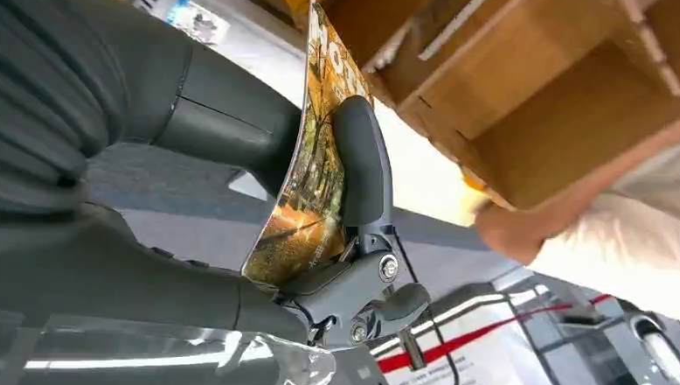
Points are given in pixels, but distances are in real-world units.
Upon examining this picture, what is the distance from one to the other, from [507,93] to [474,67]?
0.030m

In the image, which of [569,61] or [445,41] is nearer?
[445,41]

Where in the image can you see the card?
[308,172]

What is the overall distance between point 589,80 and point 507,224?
0.381 meters

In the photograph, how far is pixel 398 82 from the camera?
0.180m

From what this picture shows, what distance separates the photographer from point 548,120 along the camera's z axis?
219 mm

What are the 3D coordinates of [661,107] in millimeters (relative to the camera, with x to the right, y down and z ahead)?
(160, -43, 183)

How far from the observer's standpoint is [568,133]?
211 millimetres

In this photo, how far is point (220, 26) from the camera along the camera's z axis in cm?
18.1

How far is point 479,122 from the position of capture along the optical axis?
240 millimetres

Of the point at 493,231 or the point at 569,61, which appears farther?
the point at 493,231

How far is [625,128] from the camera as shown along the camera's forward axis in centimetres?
19.1

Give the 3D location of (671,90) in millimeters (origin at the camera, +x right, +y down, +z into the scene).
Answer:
(158, -49, 175)

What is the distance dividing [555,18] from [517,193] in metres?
0.097

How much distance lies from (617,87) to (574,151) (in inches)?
1.52

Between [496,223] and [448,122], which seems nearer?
[448,122]

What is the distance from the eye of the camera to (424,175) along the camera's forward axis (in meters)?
0.436

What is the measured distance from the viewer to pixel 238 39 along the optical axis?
0.190 metres
